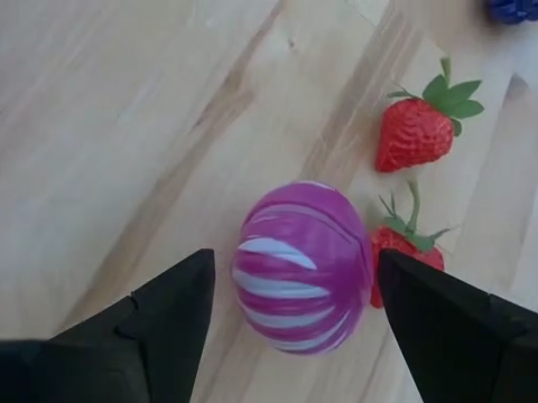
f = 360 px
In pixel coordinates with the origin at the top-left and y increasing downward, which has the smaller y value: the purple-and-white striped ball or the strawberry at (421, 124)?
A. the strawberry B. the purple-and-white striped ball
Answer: A
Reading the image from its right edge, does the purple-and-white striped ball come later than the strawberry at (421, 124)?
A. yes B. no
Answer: A
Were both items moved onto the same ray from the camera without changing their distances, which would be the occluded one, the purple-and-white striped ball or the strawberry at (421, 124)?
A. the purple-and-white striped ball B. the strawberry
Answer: B
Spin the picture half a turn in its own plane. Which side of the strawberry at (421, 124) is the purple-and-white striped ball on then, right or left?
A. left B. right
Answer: B
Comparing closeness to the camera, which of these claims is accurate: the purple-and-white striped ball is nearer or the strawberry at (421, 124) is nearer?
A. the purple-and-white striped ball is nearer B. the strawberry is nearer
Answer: A
